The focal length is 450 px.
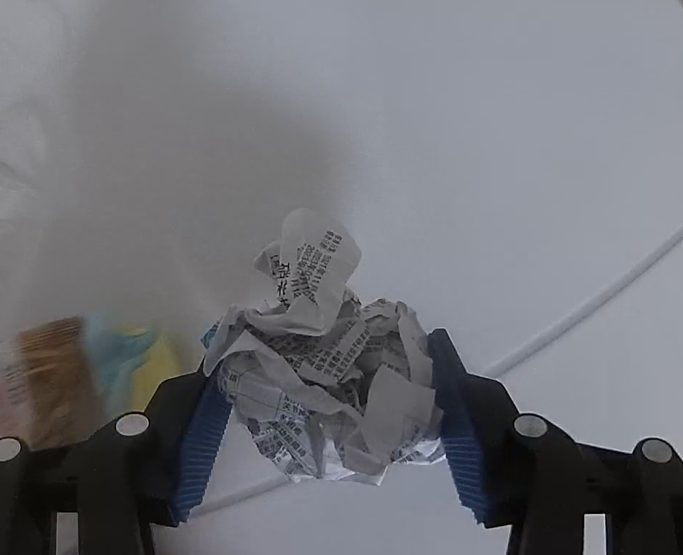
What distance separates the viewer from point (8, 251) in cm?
19.6

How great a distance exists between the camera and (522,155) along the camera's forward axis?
177 mm

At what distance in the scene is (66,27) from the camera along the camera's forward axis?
0.821 ft

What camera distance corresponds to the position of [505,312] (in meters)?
0.16

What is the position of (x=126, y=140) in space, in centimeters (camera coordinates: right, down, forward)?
(-11.3, -7.0, 20.6)

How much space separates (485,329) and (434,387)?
6.9 centimetres

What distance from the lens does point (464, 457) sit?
78 mm

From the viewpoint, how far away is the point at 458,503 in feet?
0.47

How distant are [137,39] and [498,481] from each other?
0.29 metres

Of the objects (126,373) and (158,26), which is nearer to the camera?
(126,373)

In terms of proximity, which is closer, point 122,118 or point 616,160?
point 616,160

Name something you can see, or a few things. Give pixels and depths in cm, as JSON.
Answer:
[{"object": "table", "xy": [440, 79], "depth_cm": 19.3}]

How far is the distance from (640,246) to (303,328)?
15.2cm

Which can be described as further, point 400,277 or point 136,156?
point 136,156

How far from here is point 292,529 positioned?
146 millimetres

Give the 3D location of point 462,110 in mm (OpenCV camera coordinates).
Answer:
(55, -75, 187)

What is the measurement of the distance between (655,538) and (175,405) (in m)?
0.09

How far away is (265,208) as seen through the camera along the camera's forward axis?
0.605ft
